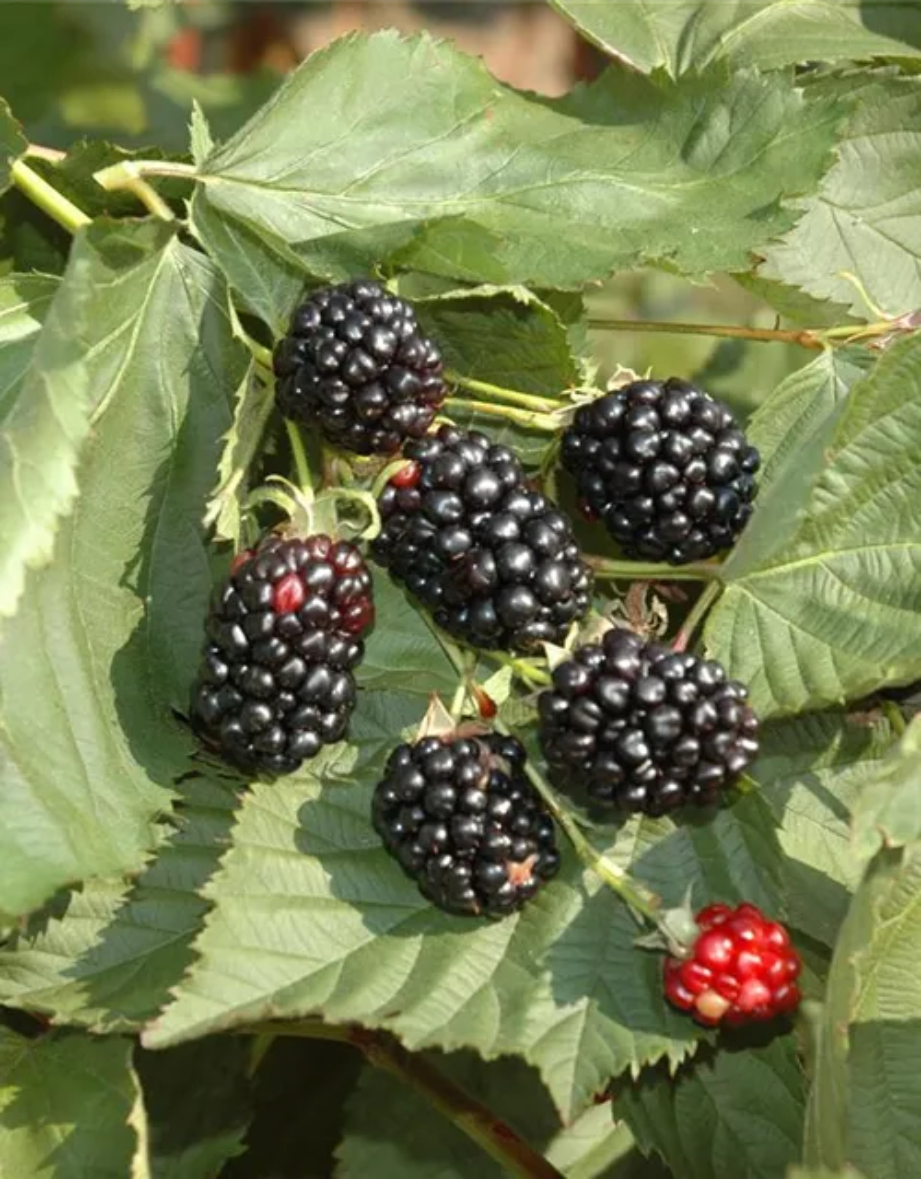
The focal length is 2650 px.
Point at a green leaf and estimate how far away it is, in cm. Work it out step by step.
Position in the image: (498, 172)
Endpoints: (199, 188), (824, 161)
Apparent span = sqrt((824 - 199)^2 + (188 - 161)^2) = 626 px
Physical span ≈ 7.5 cm
Distance = focal length * physical span / apparent span = 2650 * 7.5 / 626 = 31.7 cm
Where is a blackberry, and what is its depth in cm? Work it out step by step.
Position in the image: (282, 653)
Endpoints: (244, 770), (321, 536)
Apparent span = sqrt((321 - 244)^2 + (770 - 536)^2) = 246 px
Physical span ≈ 2.7 cm
Distance = focal length * physical span / apparent span = 2650 * 2.7 / 246 = 29.1 cm
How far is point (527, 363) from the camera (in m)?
0.31
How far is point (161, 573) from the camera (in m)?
0.31
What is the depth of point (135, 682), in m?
0.30
